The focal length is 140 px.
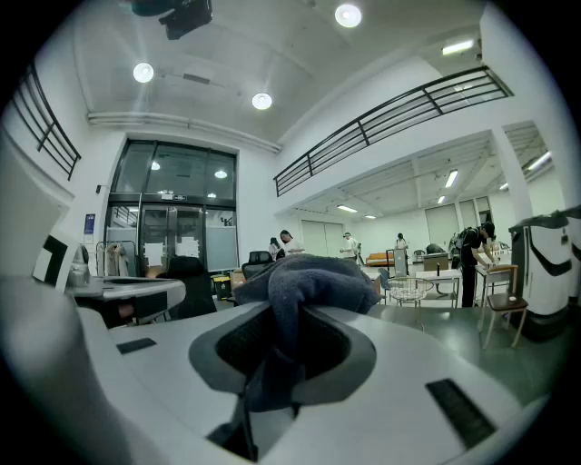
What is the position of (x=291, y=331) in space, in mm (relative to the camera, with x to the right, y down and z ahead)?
(3, 72, 91)

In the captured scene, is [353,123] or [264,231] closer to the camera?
[353,123]

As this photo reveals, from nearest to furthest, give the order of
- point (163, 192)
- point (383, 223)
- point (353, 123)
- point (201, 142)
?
point (353, 123), point (163, 192), point (201, 142), point (383, 223)

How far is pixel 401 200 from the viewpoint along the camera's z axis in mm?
3943

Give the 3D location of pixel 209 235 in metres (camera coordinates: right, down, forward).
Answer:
(-2.076, -0.013, 3.347)

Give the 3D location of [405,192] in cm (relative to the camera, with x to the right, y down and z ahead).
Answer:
(364.0, -133.9, 338.6)

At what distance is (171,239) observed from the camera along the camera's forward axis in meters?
2.71

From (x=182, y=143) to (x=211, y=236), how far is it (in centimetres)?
293.8

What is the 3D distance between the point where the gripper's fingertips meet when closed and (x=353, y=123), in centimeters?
347.7

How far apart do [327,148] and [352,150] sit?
26.84 inches

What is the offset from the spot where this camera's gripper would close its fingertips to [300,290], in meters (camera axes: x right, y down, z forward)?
(0.017, -0.014, -0.011)

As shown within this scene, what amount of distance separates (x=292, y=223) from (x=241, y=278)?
253.4 cm

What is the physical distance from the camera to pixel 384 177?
8.691 ft

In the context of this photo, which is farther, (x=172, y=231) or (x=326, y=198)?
(x=326, y=198)

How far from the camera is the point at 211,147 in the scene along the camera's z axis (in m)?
3.48

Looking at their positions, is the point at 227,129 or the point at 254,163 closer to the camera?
the point at 227,129

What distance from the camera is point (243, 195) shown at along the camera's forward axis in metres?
3.77

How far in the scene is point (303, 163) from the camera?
3.41 m

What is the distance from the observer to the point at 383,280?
238.3 cm

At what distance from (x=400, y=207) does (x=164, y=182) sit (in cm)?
808.8

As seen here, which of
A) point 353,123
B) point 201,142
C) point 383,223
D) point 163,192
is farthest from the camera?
point 383,223

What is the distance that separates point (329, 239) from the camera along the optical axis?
239.83 inches

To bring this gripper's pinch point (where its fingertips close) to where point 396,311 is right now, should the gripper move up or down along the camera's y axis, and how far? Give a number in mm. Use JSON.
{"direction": "down", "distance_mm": 849}

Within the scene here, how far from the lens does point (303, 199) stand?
3291 millimetres

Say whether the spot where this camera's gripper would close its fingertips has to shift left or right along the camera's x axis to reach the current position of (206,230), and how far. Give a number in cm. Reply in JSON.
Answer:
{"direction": "left", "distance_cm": 213.8}

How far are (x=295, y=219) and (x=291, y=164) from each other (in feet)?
6.11

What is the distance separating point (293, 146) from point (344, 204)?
7.885 ft
